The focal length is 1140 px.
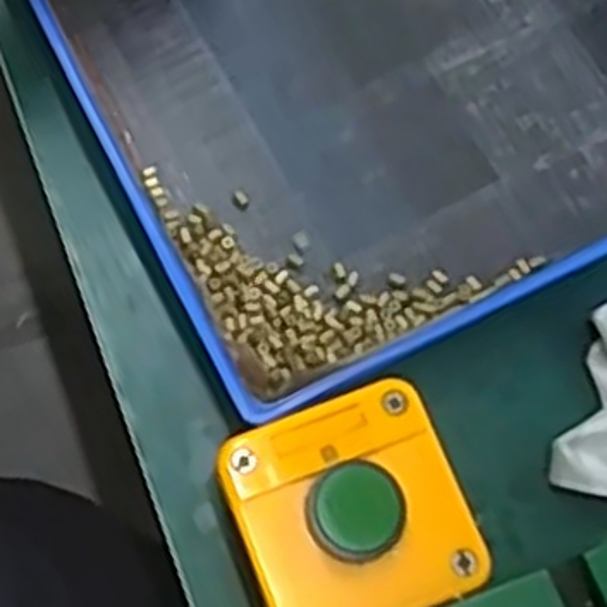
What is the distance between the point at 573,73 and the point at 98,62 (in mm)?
188

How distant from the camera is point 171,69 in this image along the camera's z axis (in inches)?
17.67

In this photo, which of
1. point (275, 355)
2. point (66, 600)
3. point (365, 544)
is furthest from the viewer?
point (66, 600)

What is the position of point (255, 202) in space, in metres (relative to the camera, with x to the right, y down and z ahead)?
(-0.019, -0.039, 0.434)

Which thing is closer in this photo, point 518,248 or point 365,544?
point 365,544

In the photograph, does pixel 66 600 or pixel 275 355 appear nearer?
pixel 275 355

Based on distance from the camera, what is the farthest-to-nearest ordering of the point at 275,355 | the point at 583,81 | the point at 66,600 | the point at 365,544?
the point at 66,600 > the point at 583,81 > the point at 275,355 > the point at 365,544

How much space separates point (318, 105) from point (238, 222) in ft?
0.195

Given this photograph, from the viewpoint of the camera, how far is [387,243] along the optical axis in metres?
0.435

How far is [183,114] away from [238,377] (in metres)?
0.116

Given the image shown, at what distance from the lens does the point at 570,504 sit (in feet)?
1.371

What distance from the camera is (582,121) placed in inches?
17.85

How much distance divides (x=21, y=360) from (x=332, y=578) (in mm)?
889

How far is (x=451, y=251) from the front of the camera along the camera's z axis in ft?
1.426

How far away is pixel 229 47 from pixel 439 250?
11.7 cm

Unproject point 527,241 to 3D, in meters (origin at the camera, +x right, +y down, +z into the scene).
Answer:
(0.083, -0.024, 0.439)

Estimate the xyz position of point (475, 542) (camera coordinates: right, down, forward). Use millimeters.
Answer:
(51, 71, 358)

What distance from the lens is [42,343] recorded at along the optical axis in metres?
1.184

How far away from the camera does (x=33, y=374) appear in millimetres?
1183

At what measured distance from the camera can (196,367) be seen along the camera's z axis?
1.393 feet

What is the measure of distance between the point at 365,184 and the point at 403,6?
8.0cm

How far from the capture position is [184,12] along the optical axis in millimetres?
456
